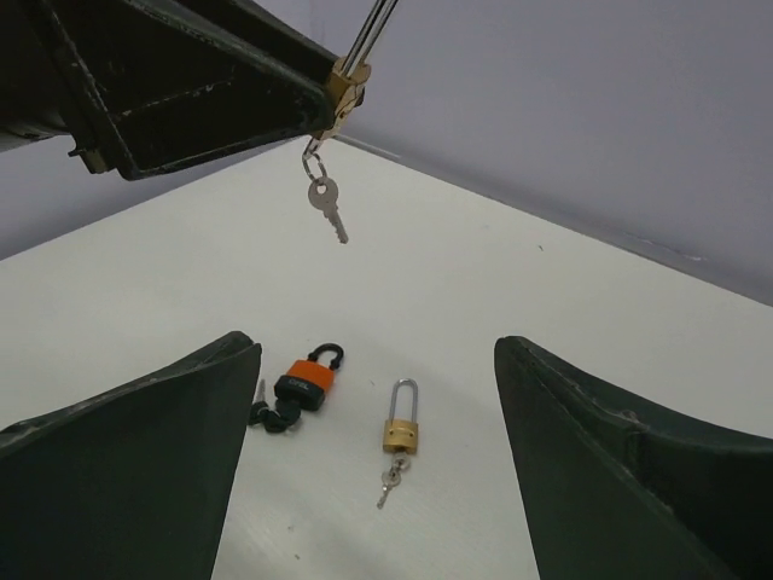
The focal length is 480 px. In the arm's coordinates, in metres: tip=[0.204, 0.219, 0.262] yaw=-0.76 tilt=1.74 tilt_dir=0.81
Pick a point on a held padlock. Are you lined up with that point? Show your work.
Held padlock: at (346, 85)
Where the gripper would land if lowered straight down: below the picture
Offset right in the picture ≈ -0.011 m
Offset up in the picture ≈ 0.074 m
Picture right, in the arm's axes = (cos(yaw), sin(yaw)) = (cos(-0.76), sin(-0.76)) = (0.725, -0.689)
Picture up, in the arm's axes = (-sin(yaw), cos(yaw)) = (0.689, 0.725)
Move = offset right × picture right + offset up × picture up = -0.011 × (0.725, -0.689) + 0.074 × (0.689, 0.725) = (0.043, 0.061) m
Goal = tip + move = (0.204, 0.219) + (0.043, 0.061) = (0.247, 0.280) m
Distance to move = √(0.043² + 0.061²) = 0.075 m
Lined up (within 0.02 m)? 0.075 ≥ 0.02, so no
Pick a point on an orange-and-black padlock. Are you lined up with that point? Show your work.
Orange-and-black padlock: at (304, 377)
Where the gripper would land if lowered straight down: below the picture
Offset right in the picture ≈ -0.072 m
Offset up in the picture ≈ 0.182 m
Picture right, in the arm's axes = (cos(yaw), sin(yaw)) = (cos(-0.76), sin(-0.76)) = (0.725, -0.689)
Picture up, in the arm's axes = (-sin(yaw), cos(yaw)) = (0.689, 0.725)
Move = offset right × picture right + offset up × picture up = -0.072 × (0.725, -0.689) + 0.182 × (0.689, 0.725) = (0.073, 0.182) m
Goal = tip + move = (0.204, 0.219) + (0.073, 0.182) = (0.277, 0.401) m
Distance to move = √(0.073² + 0.182²) = 0.196 m
Lined up (within 0.02 m)? 0.196 ≥ 0.02, so no
